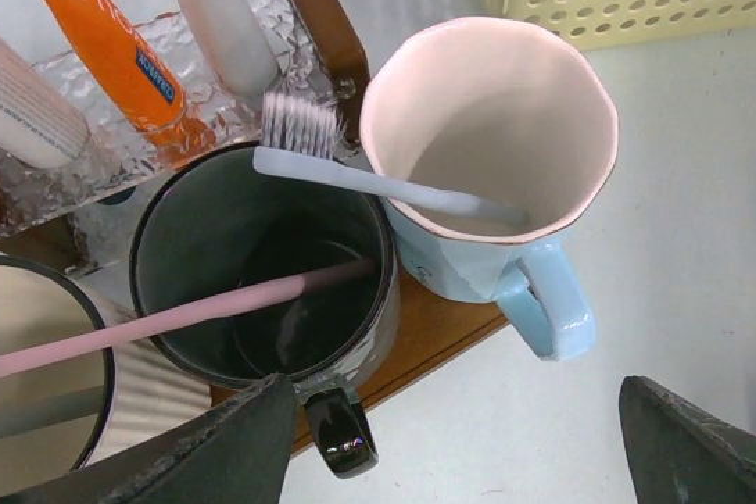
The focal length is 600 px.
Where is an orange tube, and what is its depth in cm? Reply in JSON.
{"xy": [111, 53], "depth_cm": 22.6}
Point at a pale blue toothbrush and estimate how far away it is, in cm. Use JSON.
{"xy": [384, 188], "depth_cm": 17.1}
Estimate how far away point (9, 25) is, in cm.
35.2
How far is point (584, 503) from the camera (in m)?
0.300
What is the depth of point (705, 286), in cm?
32.9
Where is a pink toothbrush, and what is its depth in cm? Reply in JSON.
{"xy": [149, 326], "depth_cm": 19.3}
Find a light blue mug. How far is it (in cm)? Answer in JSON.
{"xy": [488, 124], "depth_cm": 24.1}
